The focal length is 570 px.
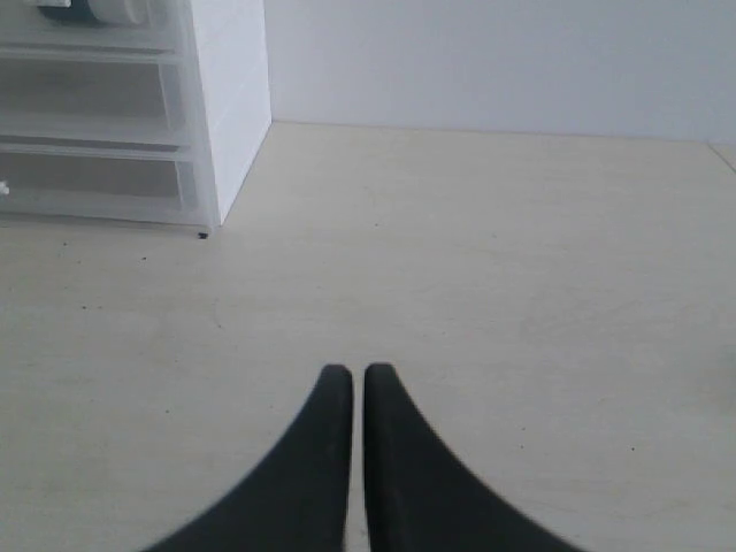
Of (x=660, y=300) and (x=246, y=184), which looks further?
(x=246, y=184)

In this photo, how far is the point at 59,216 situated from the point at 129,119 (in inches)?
4.80

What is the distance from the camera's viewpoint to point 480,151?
63.3 centimetres

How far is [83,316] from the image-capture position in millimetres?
392

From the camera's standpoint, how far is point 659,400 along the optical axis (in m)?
0.347

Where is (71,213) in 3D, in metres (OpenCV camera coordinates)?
(-0.251, -0.034, 0.488)

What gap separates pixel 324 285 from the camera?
1.404 ft

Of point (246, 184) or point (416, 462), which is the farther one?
point (246, 184)

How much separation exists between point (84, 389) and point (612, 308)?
358mm

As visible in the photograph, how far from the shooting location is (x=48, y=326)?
38.4 cm

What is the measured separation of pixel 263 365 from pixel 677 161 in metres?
0.515

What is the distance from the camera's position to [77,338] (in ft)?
1.229

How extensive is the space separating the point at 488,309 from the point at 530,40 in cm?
34.0

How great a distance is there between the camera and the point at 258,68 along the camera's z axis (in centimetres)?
59.5

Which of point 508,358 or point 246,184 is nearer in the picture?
point 508,358

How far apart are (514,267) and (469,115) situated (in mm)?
268

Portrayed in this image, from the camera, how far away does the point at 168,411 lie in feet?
1.079

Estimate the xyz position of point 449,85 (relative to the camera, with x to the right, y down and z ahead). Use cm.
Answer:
(9.3, -18.8, 64.1)

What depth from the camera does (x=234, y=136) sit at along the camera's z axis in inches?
20.11

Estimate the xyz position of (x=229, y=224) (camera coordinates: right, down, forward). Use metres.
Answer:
(-0.119, -0.024, 0.493)

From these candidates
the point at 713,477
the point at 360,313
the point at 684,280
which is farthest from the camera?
the point at 684,280

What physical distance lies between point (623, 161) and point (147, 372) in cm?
52.4

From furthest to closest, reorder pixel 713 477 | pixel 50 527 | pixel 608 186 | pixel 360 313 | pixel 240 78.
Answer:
pixel 608 186 → pixel 240 78 → pixel 360 313 → pixel 713 477 → pixel 50 527
